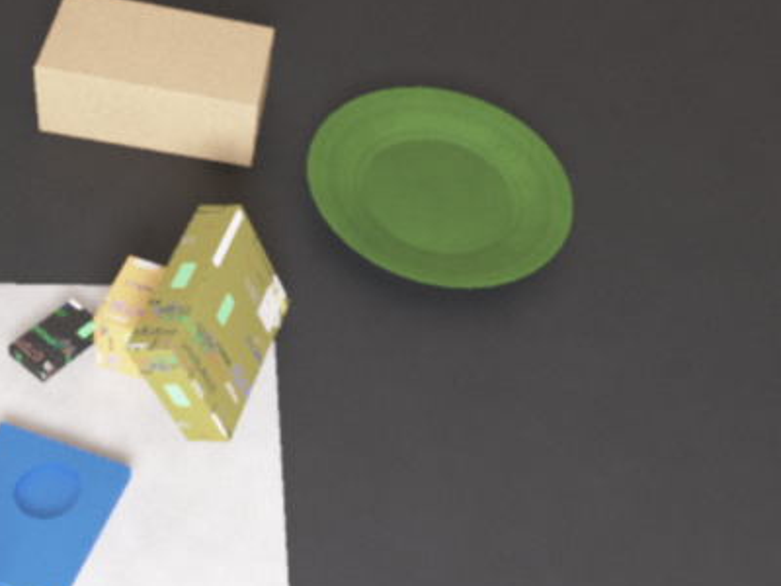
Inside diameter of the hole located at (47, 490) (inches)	1.5
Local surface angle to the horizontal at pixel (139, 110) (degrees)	90
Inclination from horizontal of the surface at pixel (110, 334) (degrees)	89
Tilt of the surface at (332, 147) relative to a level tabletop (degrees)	22
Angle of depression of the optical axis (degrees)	51
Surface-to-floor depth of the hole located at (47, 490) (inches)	0.3
